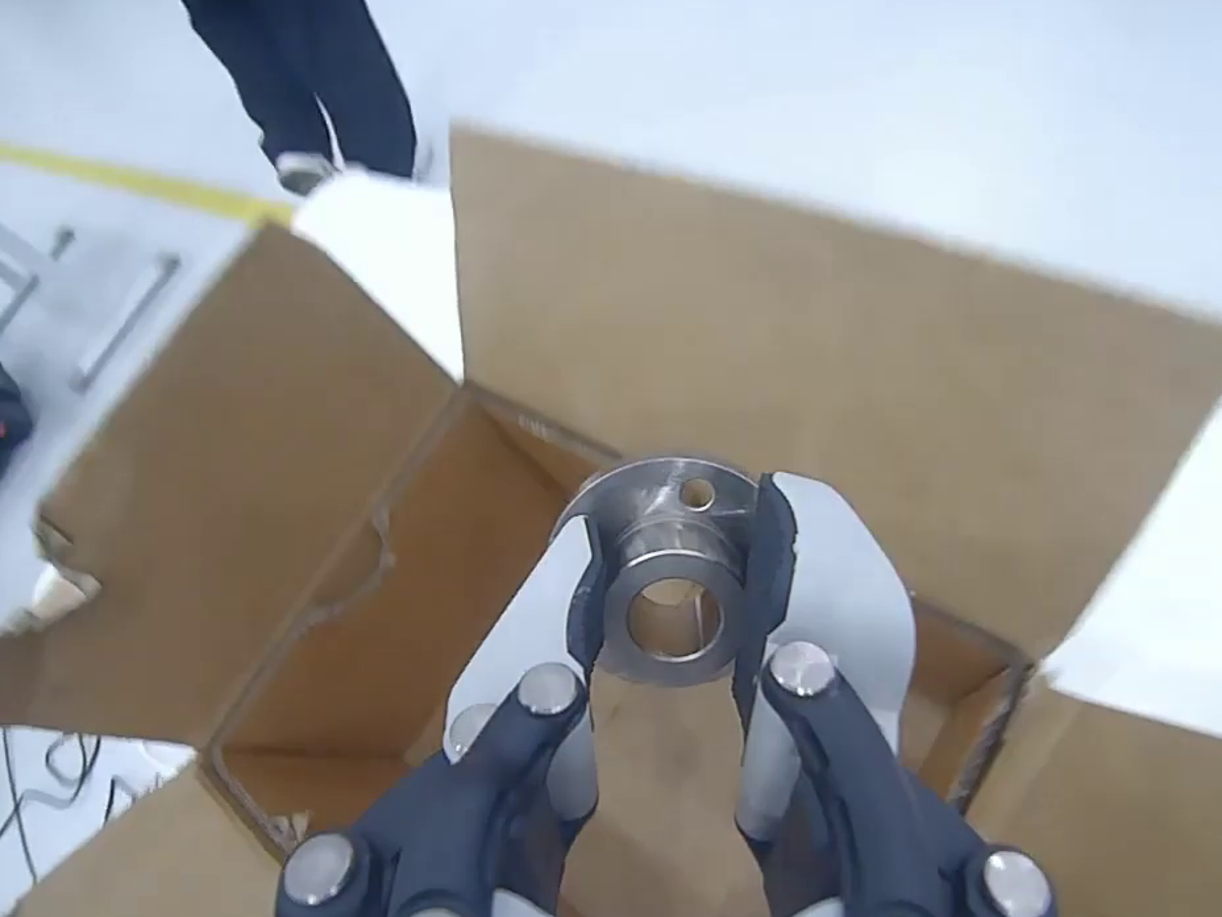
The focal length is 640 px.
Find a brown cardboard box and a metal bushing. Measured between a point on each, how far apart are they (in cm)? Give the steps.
Brown cardboard box: at (299, 519), depth ≈ 29.7 cm
Metal bushing: at (673, 525), depth ≈ 13.2 cm
Offset across the image ≈ 18.1 cm
Depth offset = 29.7 - 13.2 = 16.5 cm
Total distance = √(offset across the image² + depth offset²) = √(18.1² + 16.5²) = 24.5 cm
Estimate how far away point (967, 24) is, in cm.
137.1
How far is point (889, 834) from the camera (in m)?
0.069
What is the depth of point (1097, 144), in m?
1.181
